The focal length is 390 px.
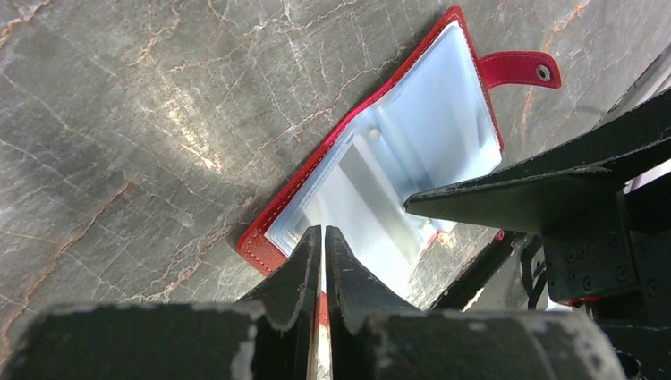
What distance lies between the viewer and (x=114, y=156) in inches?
4.73

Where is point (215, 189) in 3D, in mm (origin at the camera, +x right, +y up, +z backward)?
(-45, 0, -144)

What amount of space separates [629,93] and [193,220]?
45.2 cm

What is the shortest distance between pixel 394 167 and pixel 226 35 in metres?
0.100

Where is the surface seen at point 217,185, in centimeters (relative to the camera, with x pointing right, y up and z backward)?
(-4.4, 0.2, -14.4)

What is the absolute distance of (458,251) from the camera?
26.3cm

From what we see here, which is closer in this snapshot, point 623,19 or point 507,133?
point 507,133

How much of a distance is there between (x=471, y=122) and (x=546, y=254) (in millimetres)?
81

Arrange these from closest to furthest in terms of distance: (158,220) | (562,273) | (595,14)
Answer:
1. (158,220)
2. (562,273)
3. (595,14)

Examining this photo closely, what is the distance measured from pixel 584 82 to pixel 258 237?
1.018 feet

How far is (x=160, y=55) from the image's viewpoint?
0.398 feet

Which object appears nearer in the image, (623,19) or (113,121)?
(113,121)

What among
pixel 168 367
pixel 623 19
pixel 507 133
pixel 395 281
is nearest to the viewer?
pixel 168 367

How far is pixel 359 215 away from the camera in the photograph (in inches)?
7.36

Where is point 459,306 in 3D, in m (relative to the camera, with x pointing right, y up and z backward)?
(0.091, -0.086, -0.287)

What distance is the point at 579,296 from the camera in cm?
17.6

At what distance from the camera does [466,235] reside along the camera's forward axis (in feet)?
0.868

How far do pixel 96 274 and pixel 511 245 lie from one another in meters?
0.291

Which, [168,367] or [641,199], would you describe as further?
[641,199]

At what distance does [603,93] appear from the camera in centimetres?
35.5

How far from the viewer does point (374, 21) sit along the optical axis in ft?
0.561

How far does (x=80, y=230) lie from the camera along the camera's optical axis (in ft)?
0.391

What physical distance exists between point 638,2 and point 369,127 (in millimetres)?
344
